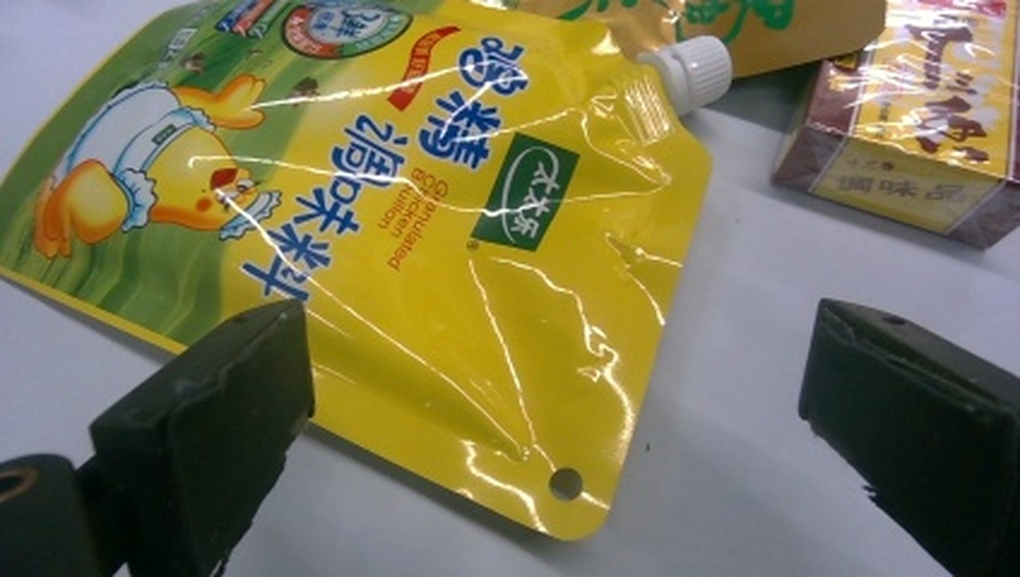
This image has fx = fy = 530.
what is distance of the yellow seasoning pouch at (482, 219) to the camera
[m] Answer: approx. 0.14 m
